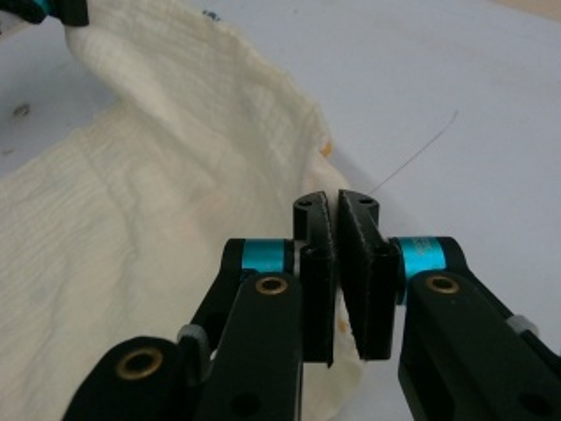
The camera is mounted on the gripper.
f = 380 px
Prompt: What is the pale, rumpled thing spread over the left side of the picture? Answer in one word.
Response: Cloth

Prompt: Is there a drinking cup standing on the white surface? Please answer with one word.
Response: No

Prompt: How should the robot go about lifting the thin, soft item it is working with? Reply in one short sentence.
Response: Pinch it gently by an edge and lift slowly so it doesn't slip or bunch up.

Prompt: Of the spot at pixel (461, 223) and the cloth at (139, 176), which is a longer way from the camera?
Response: the cloth at (139, 176)

